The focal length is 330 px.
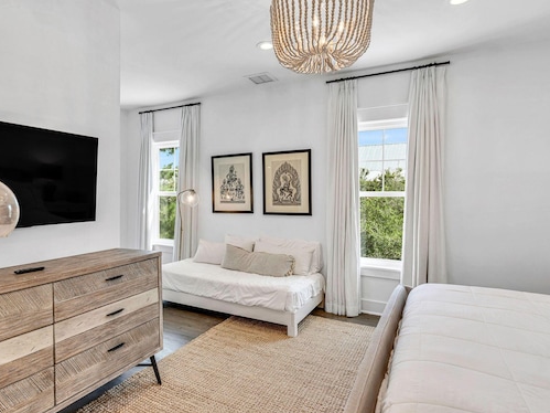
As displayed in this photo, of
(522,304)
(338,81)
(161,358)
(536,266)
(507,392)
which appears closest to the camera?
(507,392)

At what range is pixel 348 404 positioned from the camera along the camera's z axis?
1.39 m

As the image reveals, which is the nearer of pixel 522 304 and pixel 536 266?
pixel 522 304

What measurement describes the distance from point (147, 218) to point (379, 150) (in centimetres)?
366

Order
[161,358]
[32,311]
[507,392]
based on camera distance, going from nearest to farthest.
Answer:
[507,392], [32,311], [161,358]

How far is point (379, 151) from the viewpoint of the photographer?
4.06 m

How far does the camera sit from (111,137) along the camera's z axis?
8.39 feet

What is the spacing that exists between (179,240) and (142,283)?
269 cm

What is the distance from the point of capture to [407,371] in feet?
4.89

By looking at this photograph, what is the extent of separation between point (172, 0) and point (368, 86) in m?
2.38

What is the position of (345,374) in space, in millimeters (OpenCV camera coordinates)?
(541, 1308, 2673)

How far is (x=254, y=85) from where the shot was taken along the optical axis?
4376 millimetres

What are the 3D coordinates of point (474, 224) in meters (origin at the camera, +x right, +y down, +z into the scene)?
(2.01, 0.18, 3.55)

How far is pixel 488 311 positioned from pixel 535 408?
0.97 meters

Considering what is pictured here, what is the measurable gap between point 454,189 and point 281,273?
6.65ft

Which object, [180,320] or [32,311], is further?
[180,320]

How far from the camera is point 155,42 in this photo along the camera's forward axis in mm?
3078

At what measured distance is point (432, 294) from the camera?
247 cm

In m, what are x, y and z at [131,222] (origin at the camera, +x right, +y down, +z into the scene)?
(-2.42, 0.27, 5.46)

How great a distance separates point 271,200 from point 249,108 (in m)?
1.29

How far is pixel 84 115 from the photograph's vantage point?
7.64 ft

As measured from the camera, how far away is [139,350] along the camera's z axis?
2272mm

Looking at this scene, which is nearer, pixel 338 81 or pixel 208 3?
pixel 208 3
